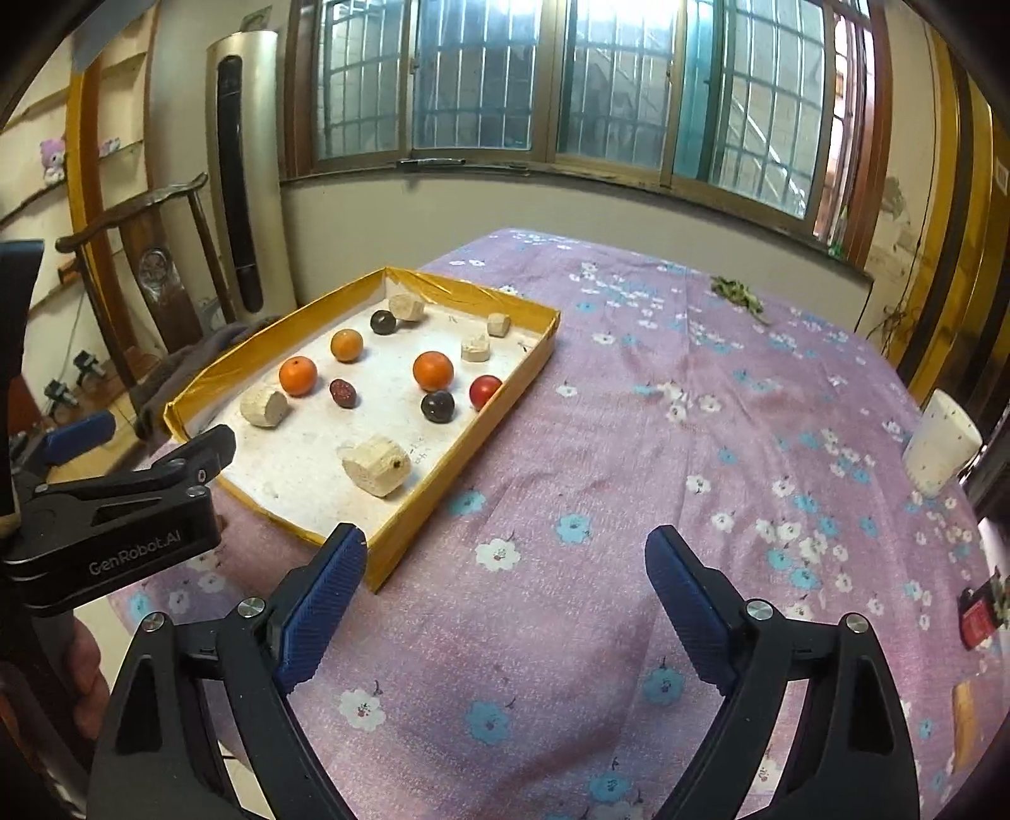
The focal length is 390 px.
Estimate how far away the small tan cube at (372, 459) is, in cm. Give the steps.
Physical span ≈ 3.5 cm
Edges: (360, 444), (396, 488)
Span in the image = √((396 - 360)² + (488 - 444)²) = 57 px
Distance = focal length · physical span / span in the image = 390 · 3.5 / 57 = 23.9 cm
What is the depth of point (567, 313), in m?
0.47
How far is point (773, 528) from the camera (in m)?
0.23
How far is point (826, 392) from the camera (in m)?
0.39
